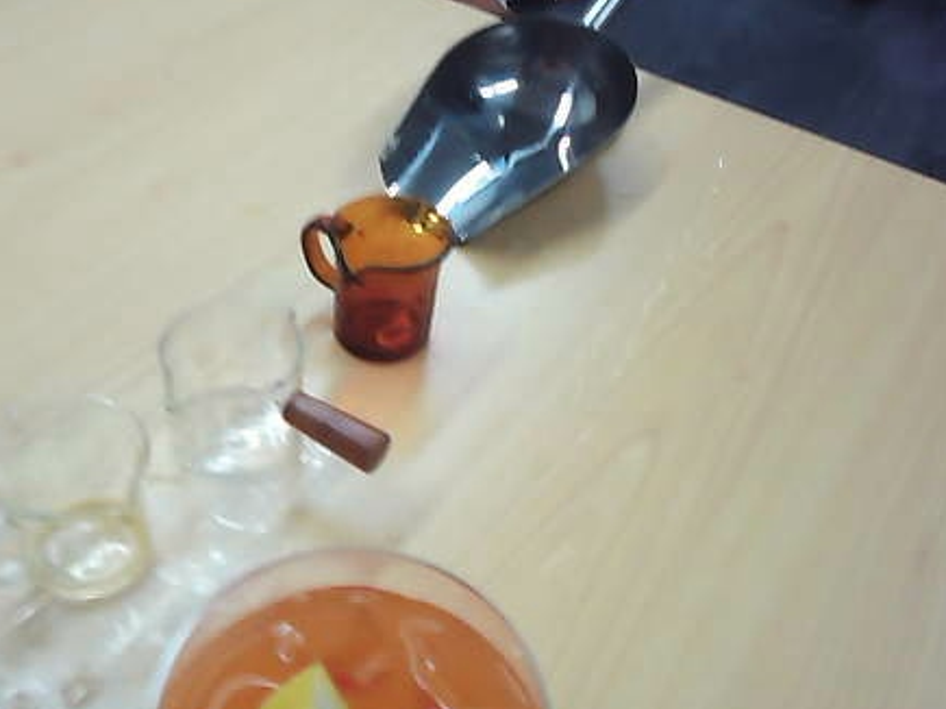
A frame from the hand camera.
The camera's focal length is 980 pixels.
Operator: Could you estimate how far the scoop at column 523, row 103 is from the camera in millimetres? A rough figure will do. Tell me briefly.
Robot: Approximately 611 millimetres.
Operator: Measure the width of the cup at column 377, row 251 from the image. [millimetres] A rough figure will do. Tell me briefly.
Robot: Looks like 58 millimetres.
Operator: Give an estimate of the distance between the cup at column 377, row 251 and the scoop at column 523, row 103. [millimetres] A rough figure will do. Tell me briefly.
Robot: approx 206 millimetres
